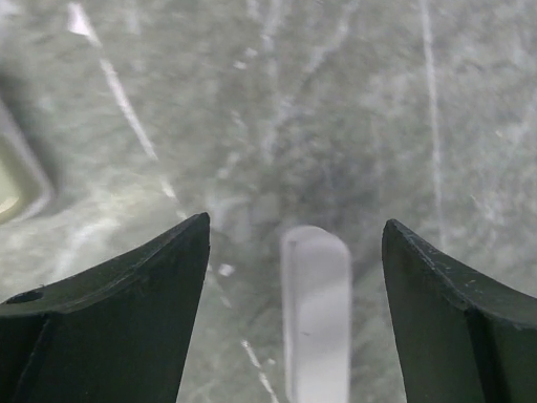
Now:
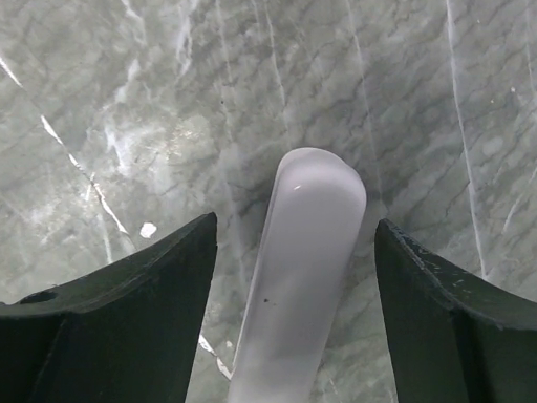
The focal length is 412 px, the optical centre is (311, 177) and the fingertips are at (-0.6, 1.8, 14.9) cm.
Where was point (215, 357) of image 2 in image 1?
[260, 372]
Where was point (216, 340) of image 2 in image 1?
[262, 359]
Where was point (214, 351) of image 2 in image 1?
[261, 368]
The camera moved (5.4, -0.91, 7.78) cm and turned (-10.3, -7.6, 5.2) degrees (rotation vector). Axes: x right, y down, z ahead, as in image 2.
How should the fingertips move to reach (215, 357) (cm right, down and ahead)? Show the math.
In image 1: (260, 372)
Lens distortion: small
Corrected for the turn = (260, 372) rotated by (10.3, 7.6, -5.2) degrees = (330, 288)
Shift in x = 330 - 215 = 115 px
Pixels from centre = 330 - 311 = 19 px
Depth = (focal length * move right - pixels from centre * move ahead) / shift = (412 * 5.4 - 19 * 7.78) / 115 = (2224.8 - 147.82) / 115 = 2076.98 / 115 = 18.1 cm
Right of the camera = (x - centre x) * depth / focal length = (215 - 311) * 18.1 / 412 = -4.2 cm
Down from the camera = (y - centre y) * depth / focal length = (357 - 177) * 18.1 / 412 = 7.9 cm
Offset = (right, down, depth) - fingertips = (-4.2, 7.9, 18.1) - (-0.6, 1.8, 14.9) = (-3.6, 6.1, 3.2) cm
Is that point where the fingertips would close? no
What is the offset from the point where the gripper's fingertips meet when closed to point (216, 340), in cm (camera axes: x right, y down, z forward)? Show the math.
In image 1: (262, 359)
Lens distortion: small
Corrected for the turn = (262, 359) rotated by (10.3, 7.6, -5.2) degrees = (331, 277)
Shift in x = 331 - 216 = 115 px
Pixels from centre = 331 - 311 = 20 px
Depth = (focal length * move right - pixels from centre * move ahead) / shift = (412 * 5.4 - 20 * 7.78) / 115 = (2224.8 - 155.6) / 115 = 2069.2 / 115 = 18.0 cm
Right of the camera = (x - centre x) * depth / focal length = (216 - 311) * 18.0 / 412 = -4.2 cm
Down from the camera = (y - centre y) * depth / focal length = (340 - 177) * 18.0 / 412 = 7.1 cm
Offset = (right, down, depth) - fingertips = (-4.2, 7.1, 18.0) - (-0.6, 1.8, 14.9) = (-3.6, 5.3, 3.1) cm
Is that point where the fingertips would close? no
